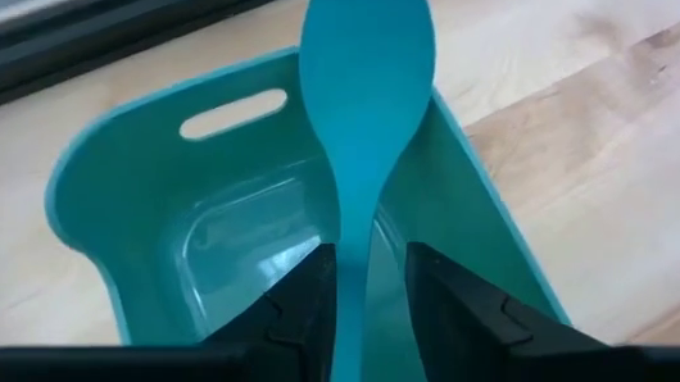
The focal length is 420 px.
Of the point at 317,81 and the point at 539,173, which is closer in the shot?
the point at 317,81

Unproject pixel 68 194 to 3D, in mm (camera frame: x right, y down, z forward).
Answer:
(-67, 1, 101)

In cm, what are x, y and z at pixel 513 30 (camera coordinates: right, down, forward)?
(8.3, -7.7, 19.7)

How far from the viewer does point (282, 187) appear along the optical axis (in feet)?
0.536

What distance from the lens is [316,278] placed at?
8.2cm

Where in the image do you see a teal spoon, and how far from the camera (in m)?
(365, 72), 0.109 m

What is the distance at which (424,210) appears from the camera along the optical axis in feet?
0.454

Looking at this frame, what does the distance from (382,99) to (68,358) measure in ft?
0.301

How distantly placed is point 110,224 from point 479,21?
0.586ft

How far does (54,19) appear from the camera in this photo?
0.164m

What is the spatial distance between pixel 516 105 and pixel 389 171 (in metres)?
0.103

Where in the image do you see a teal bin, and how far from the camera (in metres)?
(119, 199), 0.116 metres

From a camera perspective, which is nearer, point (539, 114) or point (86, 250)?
point (86, 250)

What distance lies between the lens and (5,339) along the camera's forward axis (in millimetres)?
141

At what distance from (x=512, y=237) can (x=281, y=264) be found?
84mm

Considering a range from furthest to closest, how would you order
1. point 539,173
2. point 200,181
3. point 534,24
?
point 534,24
point 539,173
point 200,181

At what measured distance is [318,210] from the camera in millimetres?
162

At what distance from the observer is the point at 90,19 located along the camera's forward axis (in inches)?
6.52

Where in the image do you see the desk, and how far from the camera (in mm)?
[644,123], 188 mm

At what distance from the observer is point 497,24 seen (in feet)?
0.649
